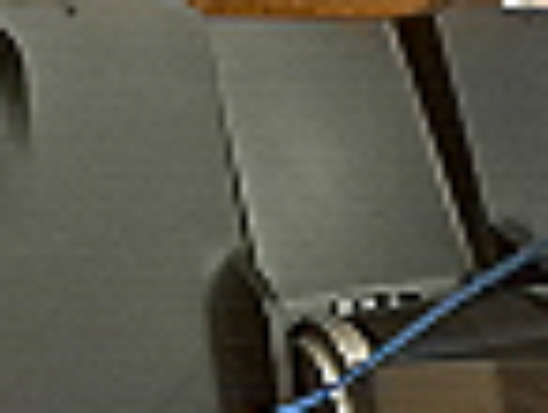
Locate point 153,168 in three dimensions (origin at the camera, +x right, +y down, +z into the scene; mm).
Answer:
(-77, -23, 441)

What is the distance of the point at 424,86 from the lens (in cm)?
56.8

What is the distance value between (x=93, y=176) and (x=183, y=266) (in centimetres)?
8.0

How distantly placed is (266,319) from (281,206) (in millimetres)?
125

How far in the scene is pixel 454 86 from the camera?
0.546m

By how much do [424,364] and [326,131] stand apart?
256 mm

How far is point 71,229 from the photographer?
415 millimetres

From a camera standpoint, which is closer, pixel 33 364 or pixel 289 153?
pixel 33 364

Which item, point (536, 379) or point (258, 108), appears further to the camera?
point (258, 108)

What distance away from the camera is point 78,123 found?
1.434 ft

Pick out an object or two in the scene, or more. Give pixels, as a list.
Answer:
- thin blue cable (439,311)

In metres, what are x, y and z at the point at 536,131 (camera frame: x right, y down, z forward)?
(0.214, -0.060, 0.560)

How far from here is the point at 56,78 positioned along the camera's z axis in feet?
1.450

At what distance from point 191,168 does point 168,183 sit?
0.018m

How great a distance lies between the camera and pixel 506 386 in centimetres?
27.0

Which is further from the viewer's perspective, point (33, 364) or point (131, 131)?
point (131, 131)

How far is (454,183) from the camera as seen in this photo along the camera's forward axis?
541 mm

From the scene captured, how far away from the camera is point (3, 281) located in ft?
1.295
